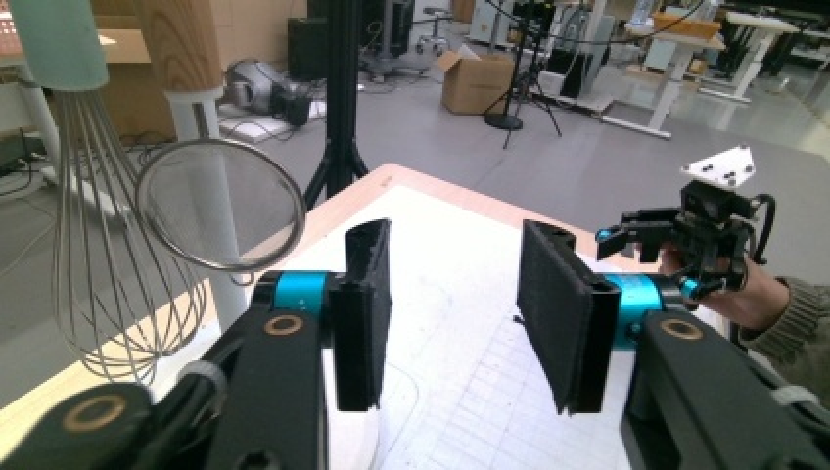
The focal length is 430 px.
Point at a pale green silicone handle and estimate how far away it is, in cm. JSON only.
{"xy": [53, 22], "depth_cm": 13.9}
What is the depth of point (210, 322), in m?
0.441
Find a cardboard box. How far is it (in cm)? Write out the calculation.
Pixel: (476, 77)
Opposite edges: (445, 81), (508, 86)
Span in pixels = √((508 − 445)² + (86 − 81)²) = 63 px
Physical span ≈ 43.7 cm
Depth = focal length × physical span / span in pixels = 430 × 43.7 / 63 = 298.3 cm
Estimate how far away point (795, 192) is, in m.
2.607
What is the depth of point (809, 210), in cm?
241.9
